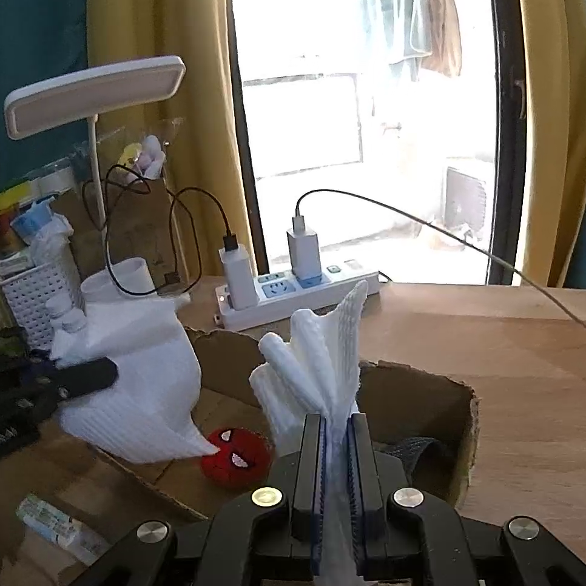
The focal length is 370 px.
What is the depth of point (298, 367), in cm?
13.7
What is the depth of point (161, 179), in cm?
40.4
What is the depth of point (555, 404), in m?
0.27
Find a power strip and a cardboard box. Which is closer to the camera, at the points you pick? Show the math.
Power strip: at (283, 294), depth ~ 41.4 cm
Cardboard box: at (404, 401), depth ~ 23.5 cm
Comparison: 23.5 < 41.4
Closer to the camera: cardboard box
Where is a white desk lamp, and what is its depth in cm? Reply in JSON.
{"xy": [121, 89], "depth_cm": 22.1}
